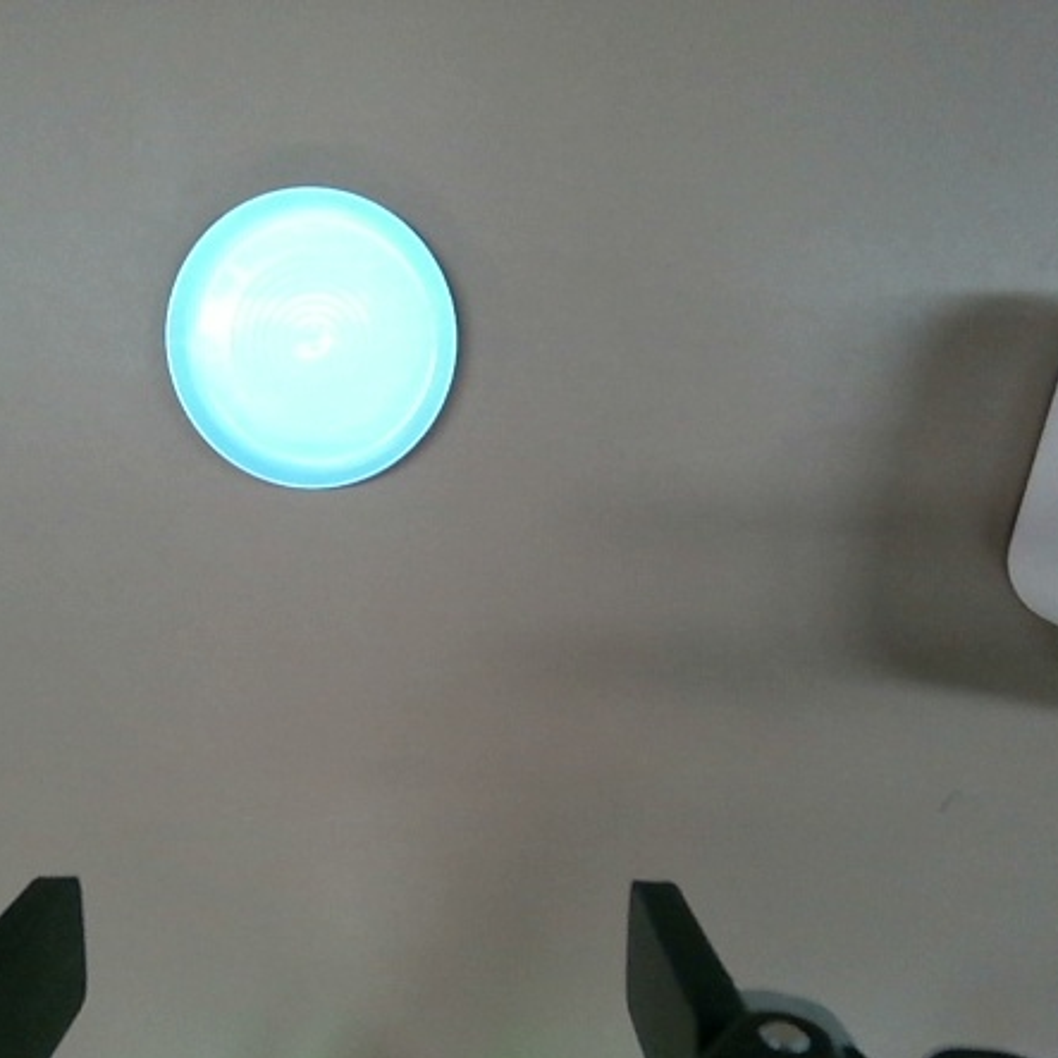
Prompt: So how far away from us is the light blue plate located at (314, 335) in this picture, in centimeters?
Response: Approximately 59.0 cm

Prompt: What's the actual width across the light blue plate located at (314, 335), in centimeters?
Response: Approximately 18.4 cm

